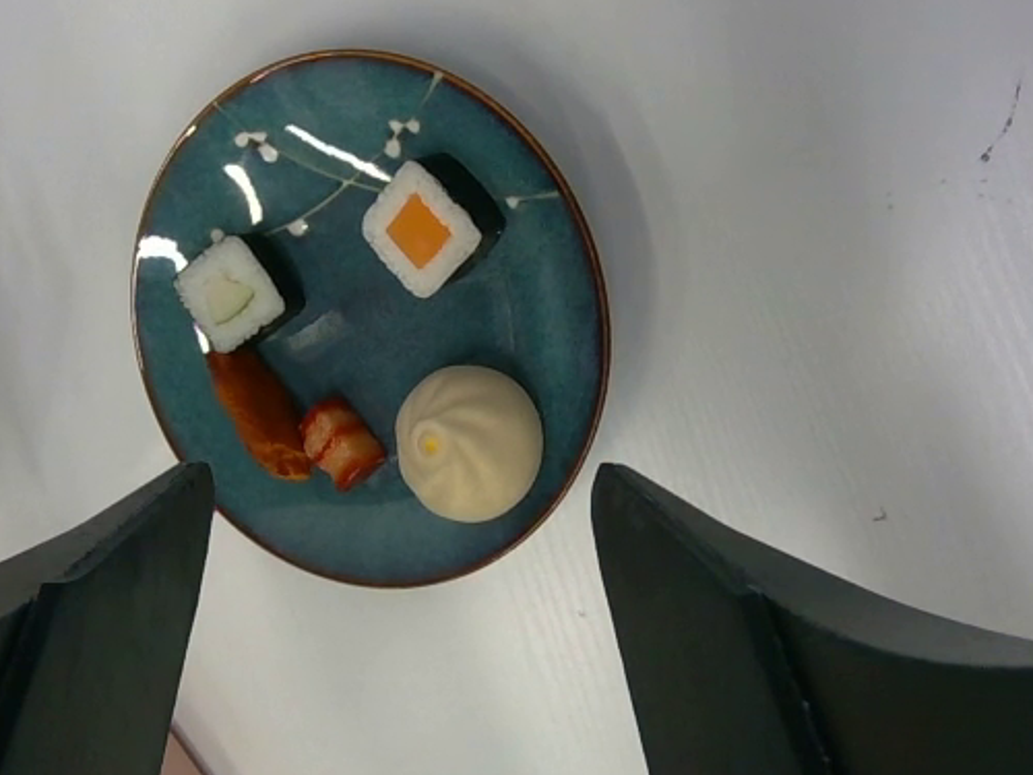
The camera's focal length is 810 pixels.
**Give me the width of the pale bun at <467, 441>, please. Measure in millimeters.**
Approx. 54 mm

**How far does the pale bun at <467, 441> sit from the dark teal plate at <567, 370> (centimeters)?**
Approx. 4.5 cm

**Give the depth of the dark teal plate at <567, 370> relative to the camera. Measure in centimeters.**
Approx. 29.3 cm

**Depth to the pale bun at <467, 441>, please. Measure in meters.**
Approx. 0.286 m

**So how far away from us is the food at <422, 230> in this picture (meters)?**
Approx. 0.293 m

